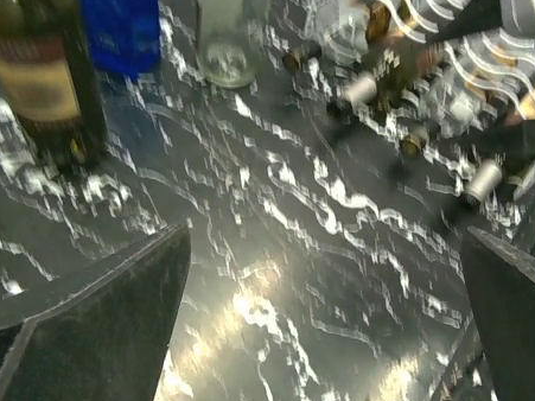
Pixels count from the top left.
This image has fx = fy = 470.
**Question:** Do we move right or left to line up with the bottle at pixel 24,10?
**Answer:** left

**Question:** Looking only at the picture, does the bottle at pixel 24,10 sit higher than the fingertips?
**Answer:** yes

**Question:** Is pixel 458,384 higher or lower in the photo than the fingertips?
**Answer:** lower

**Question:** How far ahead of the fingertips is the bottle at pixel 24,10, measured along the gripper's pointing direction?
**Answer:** roughly 215 mm

